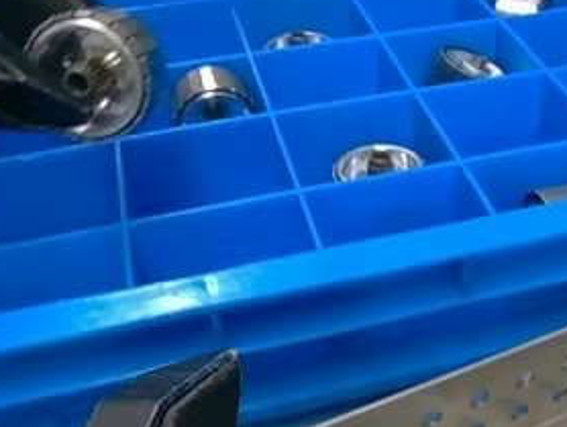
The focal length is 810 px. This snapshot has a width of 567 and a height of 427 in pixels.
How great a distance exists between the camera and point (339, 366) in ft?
0.72

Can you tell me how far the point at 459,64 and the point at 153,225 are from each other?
0.15 meters

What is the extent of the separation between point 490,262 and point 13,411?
12.9 centimetres

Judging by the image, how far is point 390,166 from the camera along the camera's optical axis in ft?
0.92

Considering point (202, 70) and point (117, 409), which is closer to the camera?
point (117, 409)

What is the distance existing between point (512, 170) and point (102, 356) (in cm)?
14.9

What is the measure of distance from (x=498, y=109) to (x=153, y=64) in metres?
0.14

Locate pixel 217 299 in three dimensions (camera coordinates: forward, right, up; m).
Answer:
(0.196, -0.015, -0.021)

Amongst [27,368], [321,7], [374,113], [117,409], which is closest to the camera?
[117,409]

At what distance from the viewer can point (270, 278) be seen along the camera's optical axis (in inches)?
7.90

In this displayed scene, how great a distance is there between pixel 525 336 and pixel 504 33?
16.6 centimetres

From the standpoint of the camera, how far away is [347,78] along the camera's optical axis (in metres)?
0.35

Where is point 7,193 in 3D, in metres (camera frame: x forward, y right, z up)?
(0.291, -0.093, 0.006)

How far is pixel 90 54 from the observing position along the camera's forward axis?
9.43 inches

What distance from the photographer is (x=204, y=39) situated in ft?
1.26

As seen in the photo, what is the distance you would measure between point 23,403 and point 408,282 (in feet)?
0.33

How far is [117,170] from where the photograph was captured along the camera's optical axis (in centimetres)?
28.2

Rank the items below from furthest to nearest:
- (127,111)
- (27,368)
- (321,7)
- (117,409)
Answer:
(321,7), (127,111), (27,368), (117,409)

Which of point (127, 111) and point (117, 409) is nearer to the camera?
point (117, 409)

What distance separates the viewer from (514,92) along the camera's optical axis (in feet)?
1.03

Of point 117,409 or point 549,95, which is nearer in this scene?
point 117,409

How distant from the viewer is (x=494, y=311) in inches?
8.91

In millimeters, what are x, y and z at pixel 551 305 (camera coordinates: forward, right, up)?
(231, 80, -27)
